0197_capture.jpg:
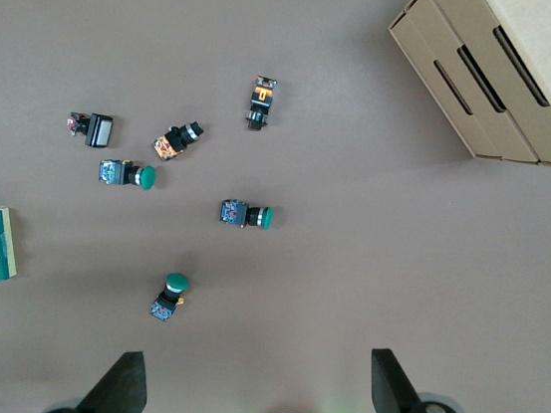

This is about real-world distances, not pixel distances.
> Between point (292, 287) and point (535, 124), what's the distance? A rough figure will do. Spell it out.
Four hundred twenty-one millimetres.
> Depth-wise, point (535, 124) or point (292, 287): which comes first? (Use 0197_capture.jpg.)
Point (535, 124).
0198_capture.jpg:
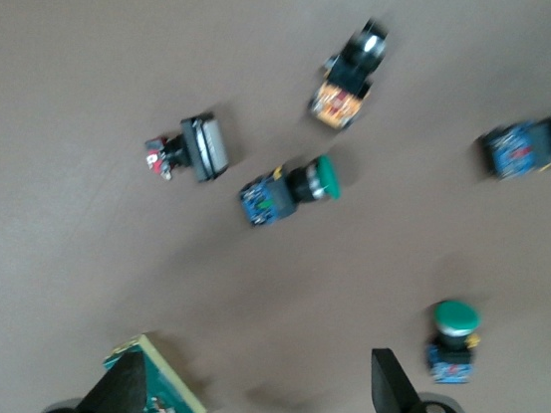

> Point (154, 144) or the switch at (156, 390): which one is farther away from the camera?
The switch at (156, 390).
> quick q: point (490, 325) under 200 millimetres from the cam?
No.
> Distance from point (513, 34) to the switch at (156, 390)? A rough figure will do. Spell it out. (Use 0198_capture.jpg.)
Four hundred forty-three millimetres.
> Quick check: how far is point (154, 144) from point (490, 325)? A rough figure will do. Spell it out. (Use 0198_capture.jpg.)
Three hundred fifty-six millimetres.
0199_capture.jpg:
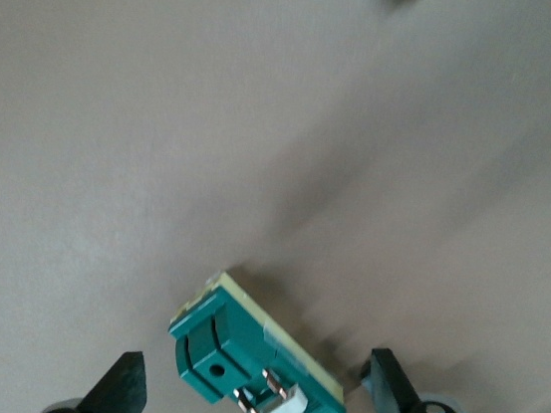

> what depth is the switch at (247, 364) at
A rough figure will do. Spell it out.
Two hundred nine millimetres.
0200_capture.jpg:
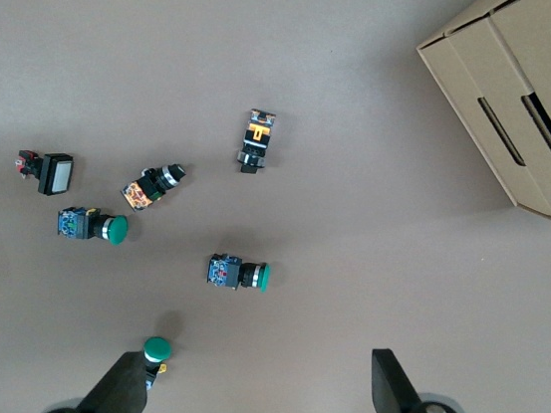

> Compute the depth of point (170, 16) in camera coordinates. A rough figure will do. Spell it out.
Four hundred fifty-six millimetres.
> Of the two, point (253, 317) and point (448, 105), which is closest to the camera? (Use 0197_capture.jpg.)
Point (448, 105).
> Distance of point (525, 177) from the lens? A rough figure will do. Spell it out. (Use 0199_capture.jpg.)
Two hundred eleven millimetres.
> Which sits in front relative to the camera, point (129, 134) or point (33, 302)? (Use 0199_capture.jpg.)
Point (129, 134).
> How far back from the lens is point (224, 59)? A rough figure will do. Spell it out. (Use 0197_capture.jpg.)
Five hundred ninety-three millimetres.
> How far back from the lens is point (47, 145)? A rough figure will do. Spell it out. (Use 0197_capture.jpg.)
Six hundred thirty-two millimetres.
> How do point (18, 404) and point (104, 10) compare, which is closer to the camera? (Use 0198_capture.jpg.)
Point (104, 10).
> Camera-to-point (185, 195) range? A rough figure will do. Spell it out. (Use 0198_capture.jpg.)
Three hundred forty-seven millimetres.
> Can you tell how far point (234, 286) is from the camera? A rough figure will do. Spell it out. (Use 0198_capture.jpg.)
Three hundred seventy-four millimetres.
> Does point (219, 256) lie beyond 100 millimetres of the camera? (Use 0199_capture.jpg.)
Yes.
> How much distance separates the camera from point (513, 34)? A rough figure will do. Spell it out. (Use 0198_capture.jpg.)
Two hundred eighty-five millimetres.
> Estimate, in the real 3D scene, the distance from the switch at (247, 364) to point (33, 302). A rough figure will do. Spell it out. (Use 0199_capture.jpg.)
One hundred fifty-six millimetres.
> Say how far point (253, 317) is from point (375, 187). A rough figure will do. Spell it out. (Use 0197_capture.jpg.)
Three hundred five millimetres.
